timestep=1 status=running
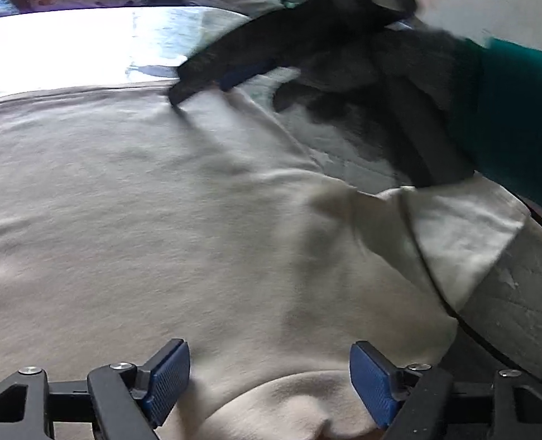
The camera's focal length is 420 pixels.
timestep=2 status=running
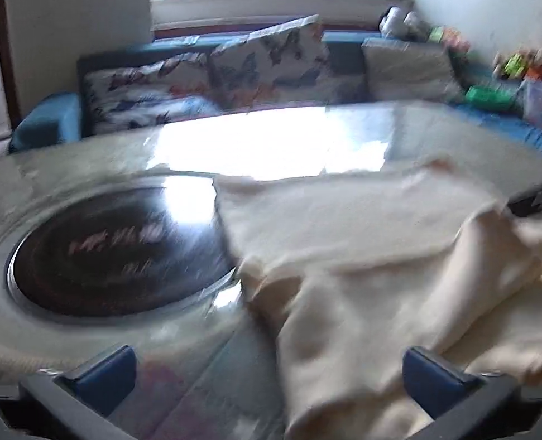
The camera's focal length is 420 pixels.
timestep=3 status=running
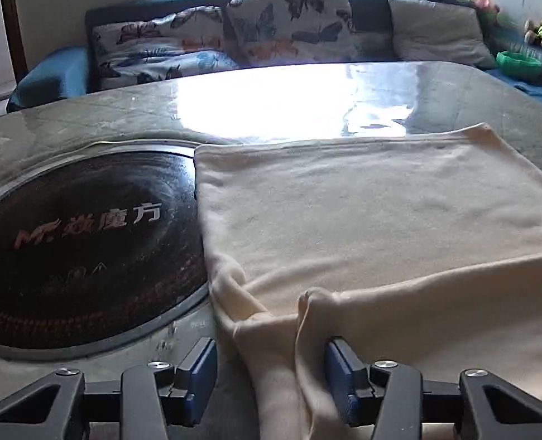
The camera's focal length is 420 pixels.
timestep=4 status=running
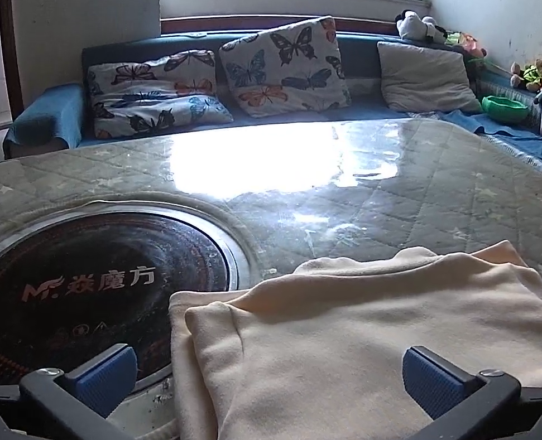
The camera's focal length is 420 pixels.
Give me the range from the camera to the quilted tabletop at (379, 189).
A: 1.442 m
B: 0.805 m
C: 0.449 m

C

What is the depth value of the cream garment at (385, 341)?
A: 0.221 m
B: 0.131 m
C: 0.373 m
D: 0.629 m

A

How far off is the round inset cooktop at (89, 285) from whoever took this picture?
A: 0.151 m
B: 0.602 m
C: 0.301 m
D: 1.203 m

C

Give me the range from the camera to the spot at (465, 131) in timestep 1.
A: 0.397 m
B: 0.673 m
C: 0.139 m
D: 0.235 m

D

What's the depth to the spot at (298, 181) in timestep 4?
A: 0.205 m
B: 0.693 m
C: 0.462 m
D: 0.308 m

C

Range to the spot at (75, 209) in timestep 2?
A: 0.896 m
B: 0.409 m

B

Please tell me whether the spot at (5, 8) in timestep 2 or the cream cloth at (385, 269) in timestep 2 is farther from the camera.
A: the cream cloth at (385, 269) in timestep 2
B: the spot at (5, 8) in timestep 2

B

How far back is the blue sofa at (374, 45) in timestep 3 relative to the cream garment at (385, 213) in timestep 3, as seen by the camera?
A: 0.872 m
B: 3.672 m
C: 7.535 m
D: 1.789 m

D

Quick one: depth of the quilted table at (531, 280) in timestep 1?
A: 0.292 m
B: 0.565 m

A

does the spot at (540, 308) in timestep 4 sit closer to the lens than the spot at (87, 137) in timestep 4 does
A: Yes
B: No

A

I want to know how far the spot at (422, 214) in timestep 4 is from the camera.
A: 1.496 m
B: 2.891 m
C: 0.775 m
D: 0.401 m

D

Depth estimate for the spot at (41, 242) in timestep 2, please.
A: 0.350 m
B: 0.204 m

A

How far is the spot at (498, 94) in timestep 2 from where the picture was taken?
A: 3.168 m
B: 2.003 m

B

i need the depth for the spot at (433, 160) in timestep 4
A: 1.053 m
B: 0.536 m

B

